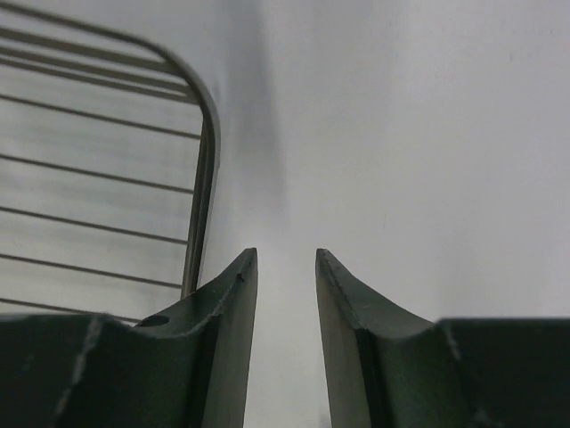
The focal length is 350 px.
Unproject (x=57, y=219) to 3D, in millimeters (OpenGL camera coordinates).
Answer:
(-141, -6, -212)

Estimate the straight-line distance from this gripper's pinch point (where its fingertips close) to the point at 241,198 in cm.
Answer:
7.2

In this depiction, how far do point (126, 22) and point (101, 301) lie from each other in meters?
0.175

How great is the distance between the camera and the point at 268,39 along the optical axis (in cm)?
18.2

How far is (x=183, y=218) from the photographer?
0.216 metres

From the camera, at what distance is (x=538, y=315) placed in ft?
0.838

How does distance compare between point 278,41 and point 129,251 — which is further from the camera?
point 129,251

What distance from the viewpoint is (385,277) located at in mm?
237

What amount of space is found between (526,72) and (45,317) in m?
0.241

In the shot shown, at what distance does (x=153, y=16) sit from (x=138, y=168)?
0.265 feet

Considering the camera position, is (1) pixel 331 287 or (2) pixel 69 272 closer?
(1) pixel 331 287

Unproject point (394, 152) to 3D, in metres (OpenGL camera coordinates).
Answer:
(0.064, 0.034, -0.205)

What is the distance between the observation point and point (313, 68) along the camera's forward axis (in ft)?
0.615

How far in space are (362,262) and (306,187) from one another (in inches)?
2.56

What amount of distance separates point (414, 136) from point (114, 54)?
0.559 feet

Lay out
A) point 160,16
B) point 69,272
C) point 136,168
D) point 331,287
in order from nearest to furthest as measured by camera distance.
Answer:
1. point 331,287
2. point 160,16
3. point 136,168
4. point 69,272

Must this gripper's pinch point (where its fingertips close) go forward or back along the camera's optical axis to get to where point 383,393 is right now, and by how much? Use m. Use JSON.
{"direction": "back", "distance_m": 0.096}

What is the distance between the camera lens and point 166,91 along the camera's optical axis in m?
0.188

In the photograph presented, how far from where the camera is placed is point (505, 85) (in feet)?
0.639

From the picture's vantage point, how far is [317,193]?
0.213 meters

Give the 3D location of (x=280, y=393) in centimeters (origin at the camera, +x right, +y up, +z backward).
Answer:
(-0.5, -14.7, -27.5)

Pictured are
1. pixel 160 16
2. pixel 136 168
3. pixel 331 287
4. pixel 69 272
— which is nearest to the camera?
pixel 331 287

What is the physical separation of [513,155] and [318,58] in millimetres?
133

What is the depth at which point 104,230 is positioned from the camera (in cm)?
21.6

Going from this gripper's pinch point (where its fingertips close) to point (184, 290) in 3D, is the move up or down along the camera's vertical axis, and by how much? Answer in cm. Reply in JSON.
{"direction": "down", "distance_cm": 3.6}

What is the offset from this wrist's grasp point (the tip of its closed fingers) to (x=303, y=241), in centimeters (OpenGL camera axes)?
(1.2, -0.3, -7.4)
